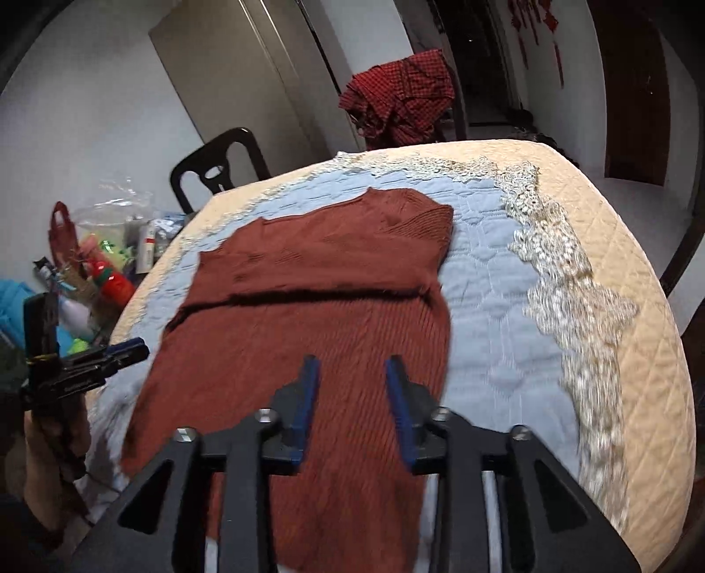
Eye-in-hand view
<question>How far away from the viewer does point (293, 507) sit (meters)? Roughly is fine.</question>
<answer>about 0.13 meters</answer>
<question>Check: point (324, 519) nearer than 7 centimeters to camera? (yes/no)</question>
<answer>no</answer>
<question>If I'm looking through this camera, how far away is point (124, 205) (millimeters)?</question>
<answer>about 452 millimeters</answer>
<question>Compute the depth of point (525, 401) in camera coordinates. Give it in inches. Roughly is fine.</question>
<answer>about 5 inches</answer>
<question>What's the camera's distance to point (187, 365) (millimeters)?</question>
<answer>about 248 millimeters</answer>
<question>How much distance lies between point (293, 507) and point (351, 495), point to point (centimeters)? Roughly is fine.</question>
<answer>about 4 centimeters</answer>
